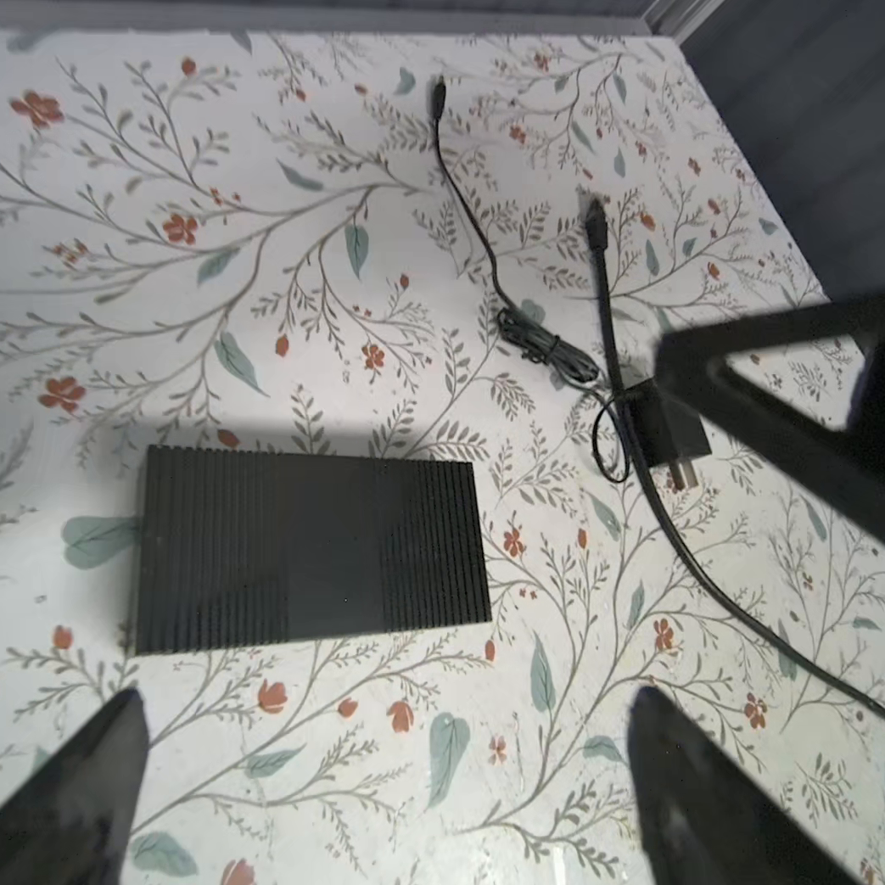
Horizontal position check: is the box seen at x=308, y=550 right or left of the black power adapter in the image?

left

Taking the black power adapter as the reference, is the box seen at x=308, y=550 closer or farther from the camera's point of view?

closer

